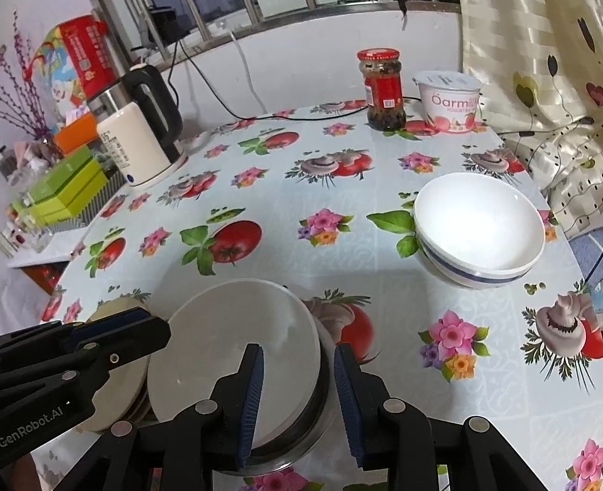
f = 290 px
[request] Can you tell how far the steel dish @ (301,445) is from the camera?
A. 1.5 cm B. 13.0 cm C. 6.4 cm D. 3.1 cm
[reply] B
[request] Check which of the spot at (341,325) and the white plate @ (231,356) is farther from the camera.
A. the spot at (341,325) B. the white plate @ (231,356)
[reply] A
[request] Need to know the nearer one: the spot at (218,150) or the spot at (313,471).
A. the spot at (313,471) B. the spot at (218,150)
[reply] A
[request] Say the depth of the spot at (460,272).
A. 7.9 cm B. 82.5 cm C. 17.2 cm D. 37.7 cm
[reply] C
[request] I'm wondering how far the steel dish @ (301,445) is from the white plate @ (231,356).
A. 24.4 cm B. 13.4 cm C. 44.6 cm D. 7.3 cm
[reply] D
